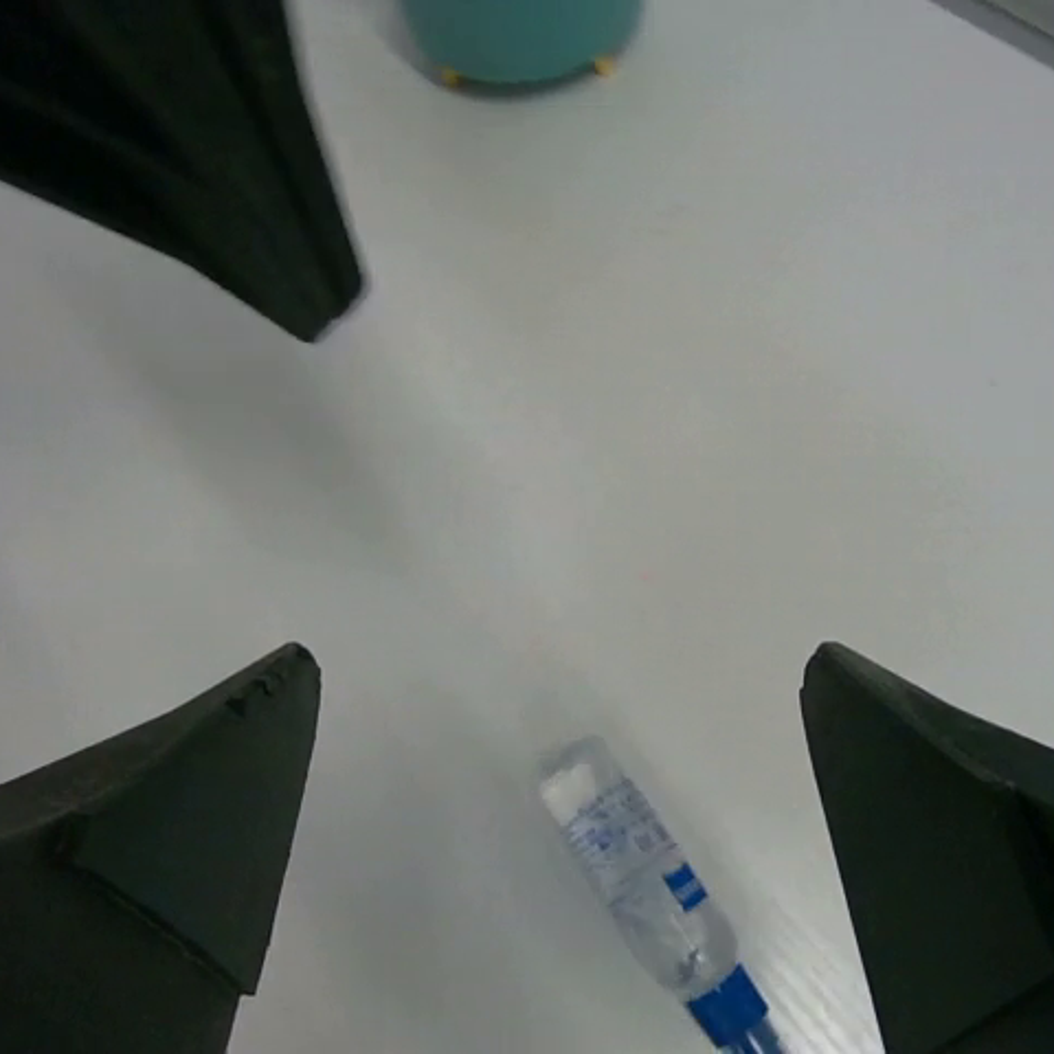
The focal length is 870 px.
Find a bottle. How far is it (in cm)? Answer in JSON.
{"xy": [675, 927], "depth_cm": 29.5}
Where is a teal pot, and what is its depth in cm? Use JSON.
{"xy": [488, 42], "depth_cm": 46.1}
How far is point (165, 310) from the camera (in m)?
0.453
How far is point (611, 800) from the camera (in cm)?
32.5
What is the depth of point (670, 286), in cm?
42.6
